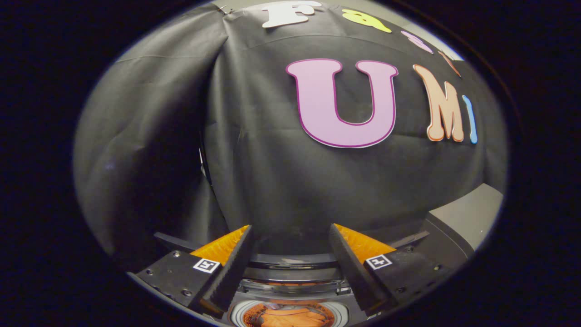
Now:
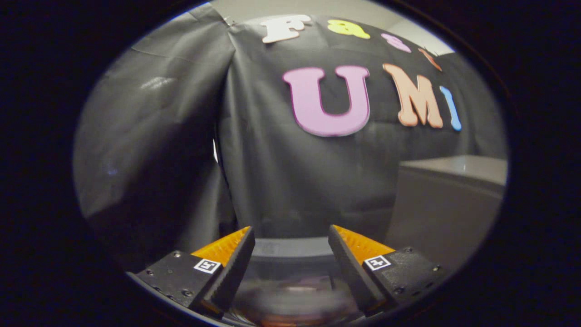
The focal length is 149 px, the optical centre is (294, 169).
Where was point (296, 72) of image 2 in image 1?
[305, 63]
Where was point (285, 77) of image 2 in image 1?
[289, 69]
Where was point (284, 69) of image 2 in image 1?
[288, 60]
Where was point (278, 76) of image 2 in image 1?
[280, 68]
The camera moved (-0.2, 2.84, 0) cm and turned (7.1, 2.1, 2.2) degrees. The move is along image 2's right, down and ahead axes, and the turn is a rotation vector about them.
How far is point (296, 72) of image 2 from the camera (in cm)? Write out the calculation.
Same point in image 1: (305, 63)
Lens distortion: too large to triangulate
Estimated depth ≈ 31.3 cm
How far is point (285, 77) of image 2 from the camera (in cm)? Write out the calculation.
Same point in image 1: (289, 69)
Lens distortion: too large to triangulate
Estimated depth ≈ 32.0 cm
